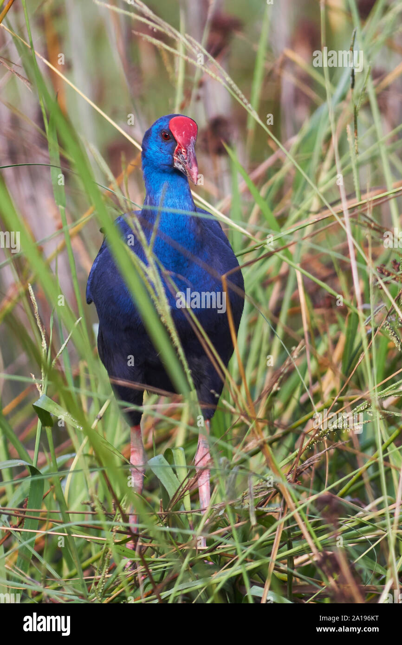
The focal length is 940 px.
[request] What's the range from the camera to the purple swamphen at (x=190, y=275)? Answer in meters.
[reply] 0.927 m
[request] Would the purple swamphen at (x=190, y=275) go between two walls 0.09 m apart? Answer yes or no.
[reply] no
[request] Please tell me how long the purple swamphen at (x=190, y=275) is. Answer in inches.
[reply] 16.5 in
